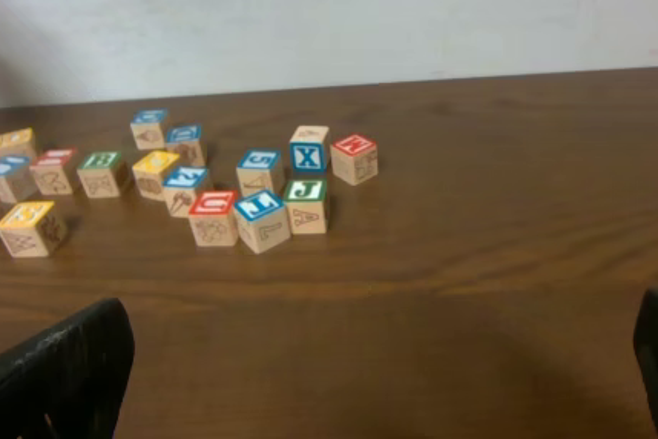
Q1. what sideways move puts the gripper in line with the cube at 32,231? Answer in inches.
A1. 9.8 inches to the left

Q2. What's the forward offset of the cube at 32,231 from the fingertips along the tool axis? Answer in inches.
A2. Around 9.1 inches

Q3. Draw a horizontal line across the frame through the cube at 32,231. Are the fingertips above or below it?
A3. Below

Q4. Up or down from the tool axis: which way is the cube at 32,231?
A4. Down

